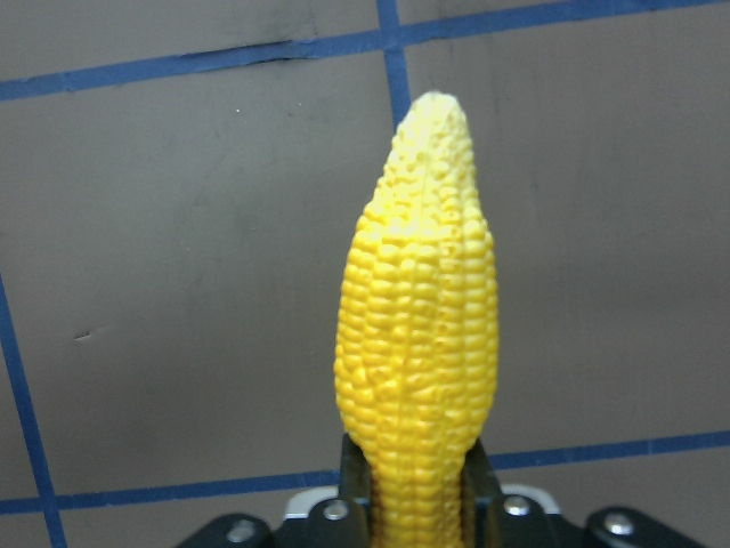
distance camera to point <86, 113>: 28 cm.
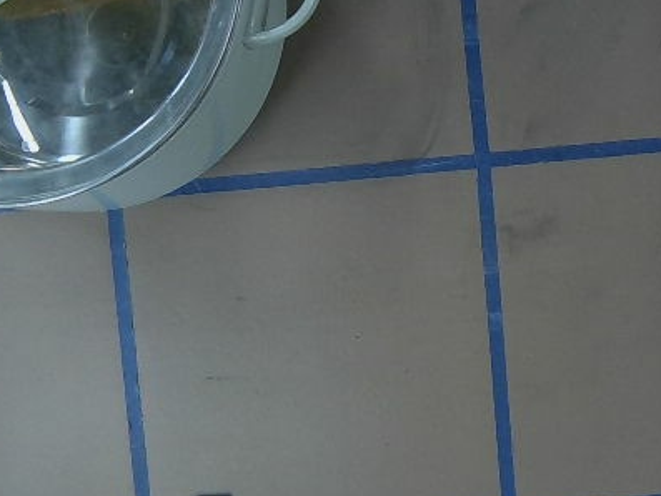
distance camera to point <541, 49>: 48 cm.
